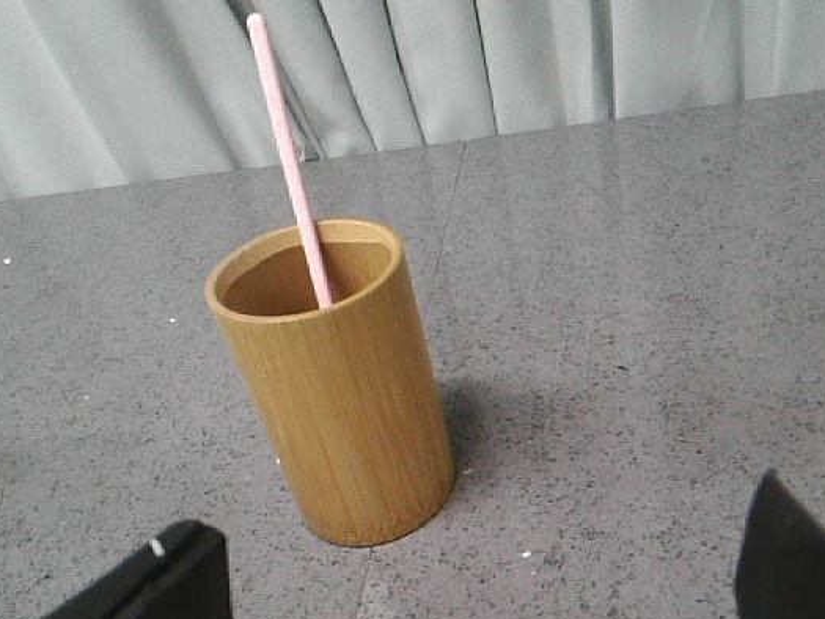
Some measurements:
Q1. In gripper terms, how much left/right and up/down until the tool tip points at the pink chopstick?
A1. Left by 3.5 inches, up by 3.4 inches

Q2. What's the forward offset of the pink chopstick from the fingertips along the tool axis?
A2. 9.8 inches

